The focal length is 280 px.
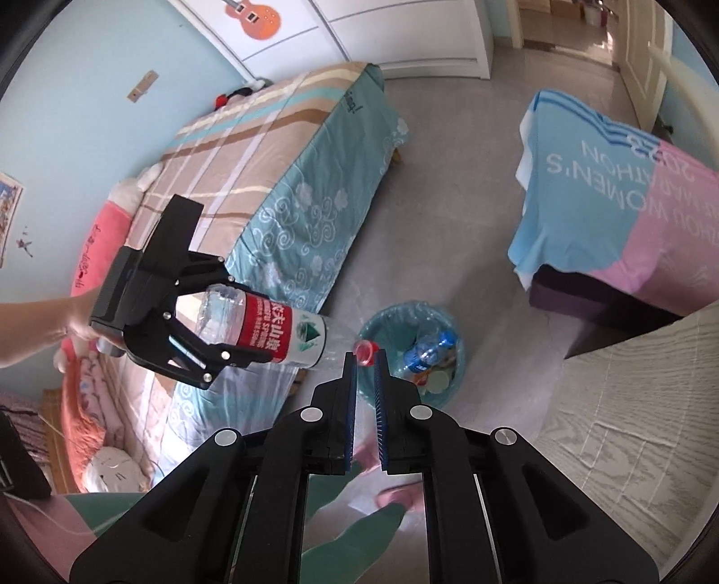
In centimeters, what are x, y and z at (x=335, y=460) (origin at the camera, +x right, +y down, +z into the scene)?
(-0.8, 4.8, 7.0)

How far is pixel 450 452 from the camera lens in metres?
0.063

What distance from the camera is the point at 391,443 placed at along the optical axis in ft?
0.246

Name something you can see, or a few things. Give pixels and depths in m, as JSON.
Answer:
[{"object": "bed", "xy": [269, 180], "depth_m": 0.601}, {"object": "bin", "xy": [391, 315], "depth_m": 0.590}, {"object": "blue-capped bottle", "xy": [431, 346], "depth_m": 0.545}]

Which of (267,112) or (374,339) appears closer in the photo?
(374,339)

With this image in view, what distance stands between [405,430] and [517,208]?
91.9 cm

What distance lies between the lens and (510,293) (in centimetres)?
72.3

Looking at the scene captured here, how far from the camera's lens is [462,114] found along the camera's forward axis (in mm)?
988

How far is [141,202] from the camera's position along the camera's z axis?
114.4 cm

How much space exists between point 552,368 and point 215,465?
2.645 feet

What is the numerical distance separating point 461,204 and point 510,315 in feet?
1.336

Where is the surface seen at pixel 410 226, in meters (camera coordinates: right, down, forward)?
(0.163, -0.231, 0.915)

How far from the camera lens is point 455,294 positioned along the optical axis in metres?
0.789

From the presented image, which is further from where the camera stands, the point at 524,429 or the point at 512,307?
the point at 512,307

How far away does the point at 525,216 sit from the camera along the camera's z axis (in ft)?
1.424

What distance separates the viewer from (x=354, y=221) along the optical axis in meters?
0.833

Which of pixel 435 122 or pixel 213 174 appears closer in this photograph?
pixel 213 174

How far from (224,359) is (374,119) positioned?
84.4 cm
